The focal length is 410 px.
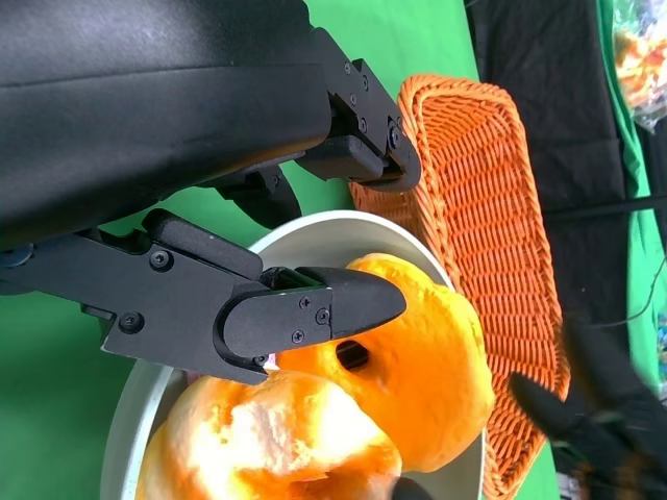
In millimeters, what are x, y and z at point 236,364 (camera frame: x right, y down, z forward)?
(-27, 30, 106)

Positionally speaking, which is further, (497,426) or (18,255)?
(497,426)

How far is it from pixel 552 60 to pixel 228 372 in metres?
0.930

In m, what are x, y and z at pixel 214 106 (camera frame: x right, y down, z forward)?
(-0.024, -0.027, 0.076)

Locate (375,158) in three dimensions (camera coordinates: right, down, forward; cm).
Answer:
(1.3, -3.5, 15.4)

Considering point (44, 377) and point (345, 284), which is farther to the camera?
point (44, 377)

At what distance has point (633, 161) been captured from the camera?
77.3 cm

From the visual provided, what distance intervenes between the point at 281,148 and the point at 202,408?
106 mm

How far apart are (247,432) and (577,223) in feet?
2.840

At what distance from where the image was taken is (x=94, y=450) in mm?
187

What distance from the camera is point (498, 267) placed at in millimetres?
414

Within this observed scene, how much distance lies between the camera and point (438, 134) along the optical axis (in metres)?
0.378

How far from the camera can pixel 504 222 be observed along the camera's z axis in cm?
40.5

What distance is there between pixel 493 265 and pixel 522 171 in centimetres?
9.6

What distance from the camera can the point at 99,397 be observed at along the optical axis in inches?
7.53

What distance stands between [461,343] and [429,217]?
0.091 meters

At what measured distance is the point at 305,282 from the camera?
0.395ft

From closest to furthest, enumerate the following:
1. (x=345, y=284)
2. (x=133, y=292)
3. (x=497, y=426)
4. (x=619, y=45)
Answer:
1. (x=133, y=292)
2. (x=345, y=284)
3. (x=497, y=426)
4. (x=619, y=45)

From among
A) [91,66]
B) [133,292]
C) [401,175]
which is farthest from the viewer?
[401,175]

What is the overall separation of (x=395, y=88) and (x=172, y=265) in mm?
360

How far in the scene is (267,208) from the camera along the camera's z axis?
0.173 m

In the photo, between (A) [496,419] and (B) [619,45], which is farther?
(B) [619,45]

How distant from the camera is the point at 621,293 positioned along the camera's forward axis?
2.633 ft
